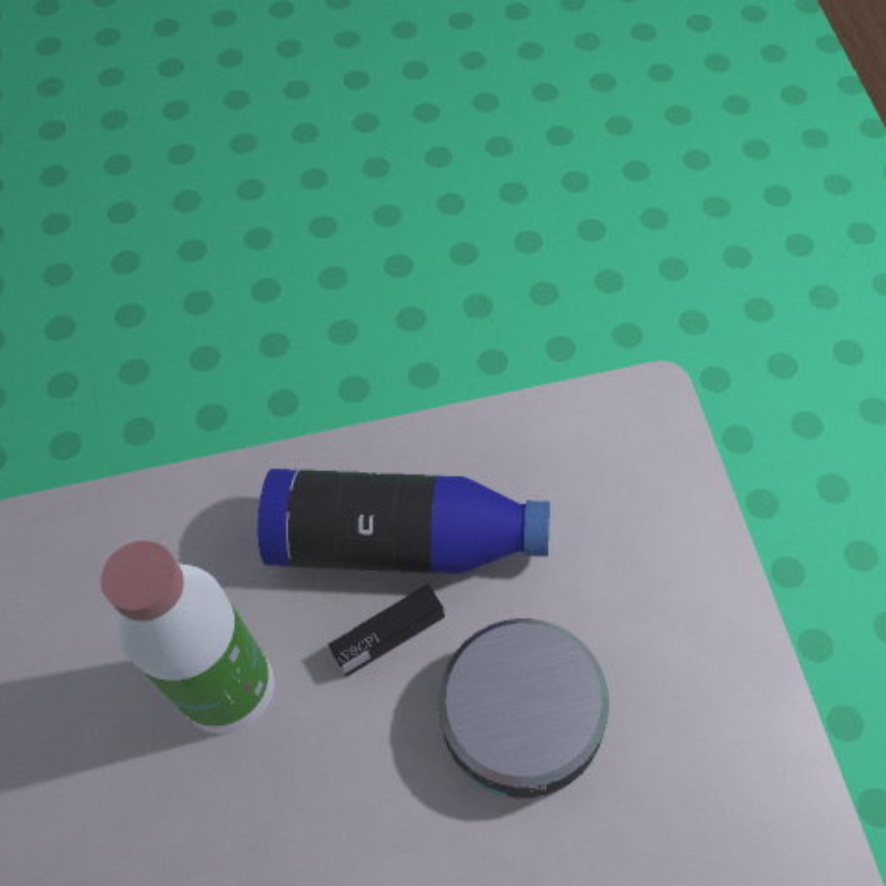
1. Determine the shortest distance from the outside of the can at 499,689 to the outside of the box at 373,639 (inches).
1.0
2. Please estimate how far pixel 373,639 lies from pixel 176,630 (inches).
5.3
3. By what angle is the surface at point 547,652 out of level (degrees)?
0
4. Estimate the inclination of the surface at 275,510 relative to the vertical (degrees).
74
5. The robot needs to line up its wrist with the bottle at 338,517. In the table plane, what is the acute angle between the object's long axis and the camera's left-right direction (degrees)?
4
